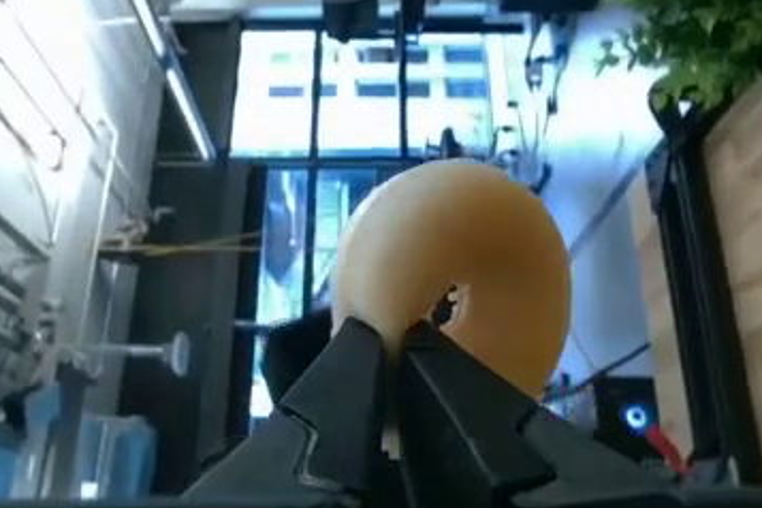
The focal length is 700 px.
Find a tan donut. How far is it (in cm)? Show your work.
Pixel: (449, 229)
Endpoints: (343, 232), (569, 297)
Apparent size = sqrt((569 - 343)^2 + (297 - 232)^2) = 235 px
True size: about 3.9 cm
Distance = focal length * true size / apparent size = 700 * 3.9 / 235 = 11.6 cm
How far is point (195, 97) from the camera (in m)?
4.969
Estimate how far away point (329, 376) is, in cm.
8.2
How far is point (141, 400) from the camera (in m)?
4.340
